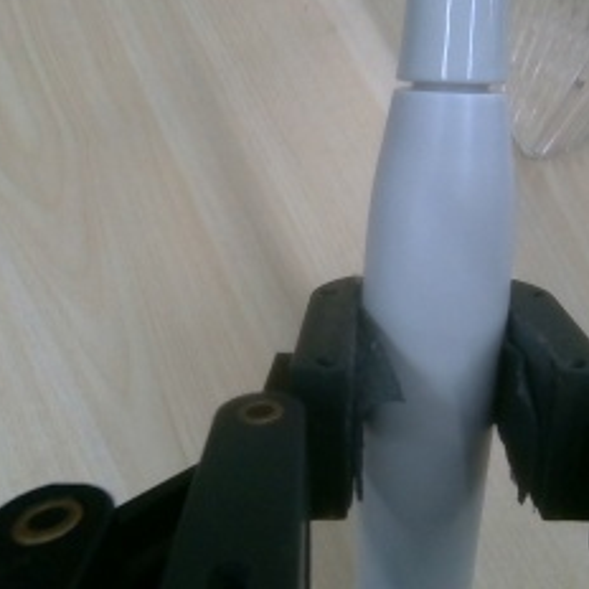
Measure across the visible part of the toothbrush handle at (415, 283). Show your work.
Physical size ≈ 2.3 cm
Endpoints: (364, 282), (508, 286)
Size in the image = √((508 − 364)² + (286 − 282)²) = 144 px
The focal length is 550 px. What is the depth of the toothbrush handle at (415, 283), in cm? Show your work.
Distance from the camera = focal length × physical size ÷ size in the image = 550 × 2.3 ÷ 144 = 8.8 cm
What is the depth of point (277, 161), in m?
0.210
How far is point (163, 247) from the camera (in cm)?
20.1
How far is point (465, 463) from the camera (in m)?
0.093
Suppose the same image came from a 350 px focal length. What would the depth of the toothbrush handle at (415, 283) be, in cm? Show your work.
Distance from the camera = focal length × physical size ÷ size in the image = 350 × 2.3 ÷ 144 = 5.6 cm
